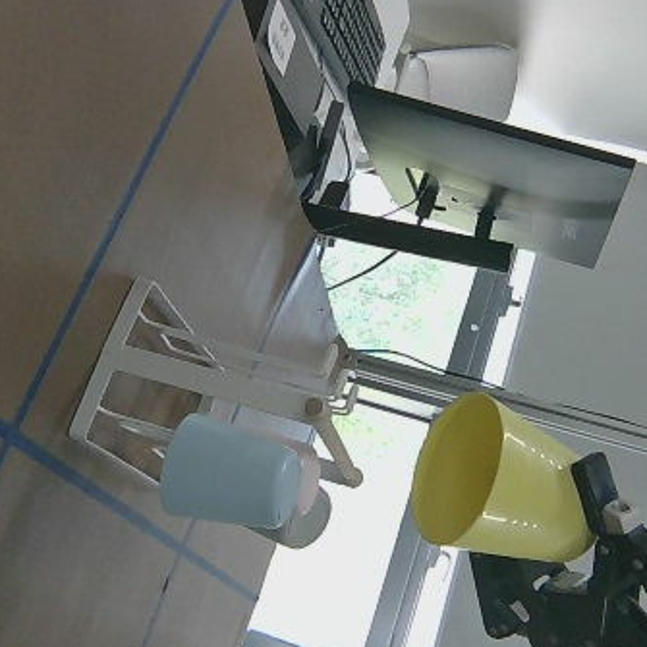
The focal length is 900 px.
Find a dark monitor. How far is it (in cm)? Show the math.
Position in the image: (545, 196)
Edges: (364, 143), (615, 214)
Apparent size = sqrt((615 - 364)^2 + (214 - 143)^2) = 261 px
True size: about 31.5 cm
Distance = focal length * true size / apparent size = 900 * 31.5 / 261 = 108.6 cm
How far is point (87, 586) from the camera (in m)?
0.746
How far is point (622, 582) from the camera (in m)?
0.479
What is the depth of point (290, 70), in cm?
99.8
